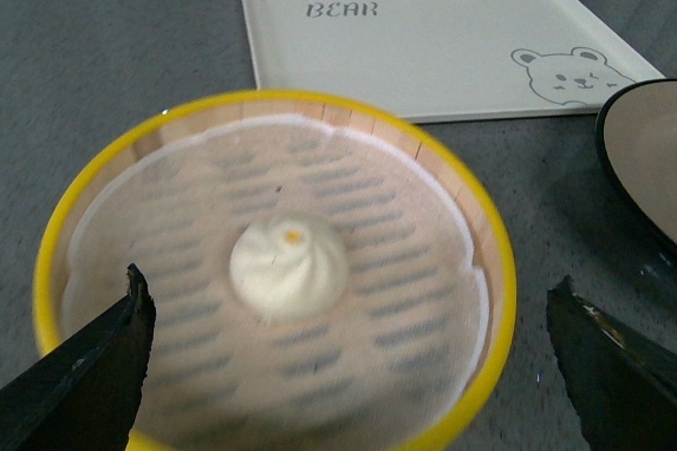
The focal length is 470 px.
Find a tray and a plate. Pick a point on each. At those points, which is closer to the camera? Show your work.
Tray: pixel (508, 39), depth: about 50.4 cm
Plate: pixel (639, 124), depth: about 34.9 cm
Depths: 34.9 < 50.4
Closer to the camera: plate
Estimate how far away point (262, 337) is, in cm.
22.5
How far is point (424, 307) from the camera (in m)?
0.24
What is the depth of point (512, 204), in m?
0.34
